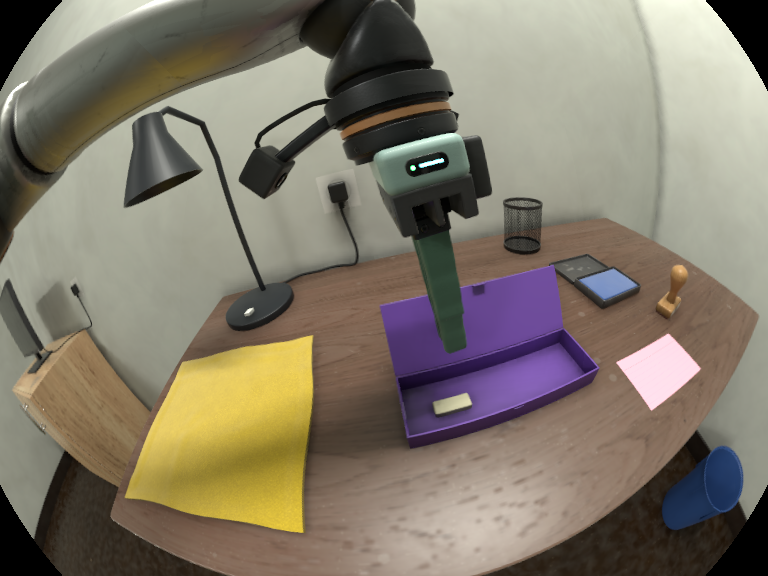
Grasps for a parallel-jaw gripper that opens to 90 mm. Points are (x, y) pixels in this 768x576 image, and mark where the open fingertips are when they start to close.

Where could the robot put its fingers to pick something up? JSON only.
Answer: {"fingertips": [[447, 393], [457, 424]]}

